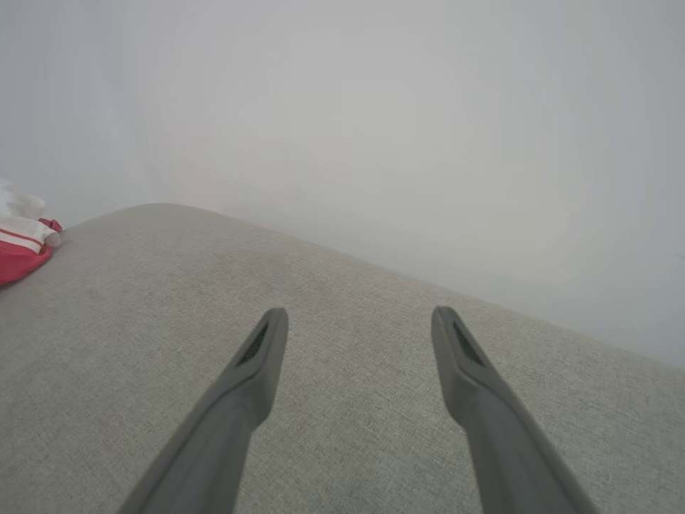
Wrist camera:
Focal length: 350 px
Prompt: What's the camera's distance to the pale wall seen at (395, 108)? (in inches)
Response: It's about 16.5 in away.

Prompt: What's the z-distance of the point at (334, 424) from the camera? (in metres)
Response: Estimated at 0.210 m.

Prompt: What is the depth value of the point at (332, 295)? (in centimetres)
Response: Maybe 31.8 cm.

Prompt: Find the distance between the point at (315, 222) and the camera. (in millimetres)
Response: It's about 591 mm away.

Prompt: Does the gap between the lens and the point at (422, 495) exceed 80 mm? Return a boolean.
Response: True

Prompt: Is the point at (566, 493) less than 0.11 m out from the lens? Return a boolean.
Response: True

